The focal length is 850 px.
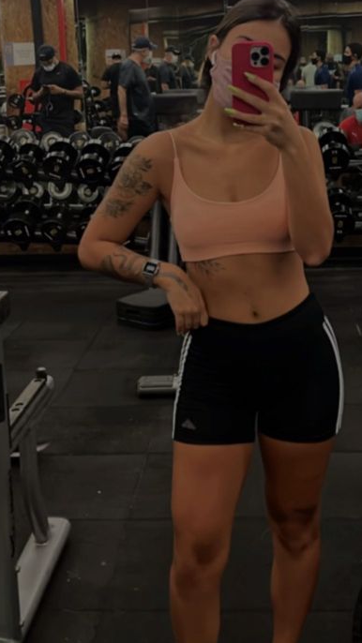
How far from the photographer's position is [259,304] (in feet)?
4.58

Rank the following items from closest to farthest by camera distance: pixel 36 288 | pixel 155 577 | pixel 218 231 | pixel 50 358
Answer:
pixel 218 231
pixel 155 577
pixel 50 358
pixel 36 288

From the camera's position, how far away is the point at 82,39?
6.04 metres

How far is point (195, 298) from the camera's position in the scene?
137 centimetres

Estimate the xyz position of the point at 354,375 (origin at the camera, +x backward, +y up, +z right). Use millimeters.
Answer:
(-3603, -226, 731)

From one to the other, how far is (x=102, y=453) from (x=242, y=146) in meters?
1.80

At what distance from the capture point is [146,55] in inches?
235

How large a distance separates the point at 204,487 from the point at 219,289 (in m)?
0.32

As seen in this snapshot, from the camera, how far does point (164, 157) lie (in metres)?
1.43

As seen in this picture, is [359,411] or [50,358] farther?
[50,358]

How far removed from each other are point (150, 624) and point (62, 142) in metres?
3.90

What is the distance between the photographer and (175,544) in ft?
4.80

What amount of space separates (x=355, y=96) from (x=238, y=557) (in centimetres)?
413

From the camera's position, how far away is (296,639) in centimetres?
163

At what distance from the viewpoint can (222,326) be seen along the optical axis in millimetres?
1403

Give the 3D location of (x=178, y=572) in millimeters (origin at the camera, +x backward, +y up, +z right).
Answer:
(-1473, -417, -2)

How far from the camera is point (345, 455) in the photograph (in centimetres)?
288

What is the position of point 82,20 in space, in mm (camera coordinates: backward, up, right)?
(-6011, 2157, -704)

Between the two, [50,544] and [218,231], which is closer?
[218,231]

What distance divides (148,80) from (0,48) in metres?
1.12

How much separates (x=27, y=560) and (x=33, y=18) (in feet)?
15.5

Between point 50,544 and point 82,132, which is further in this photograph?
point 82,132

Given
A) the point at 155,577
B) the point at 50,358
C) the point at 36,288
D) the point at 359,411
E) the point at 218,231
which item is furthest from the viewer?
the point at 36,288
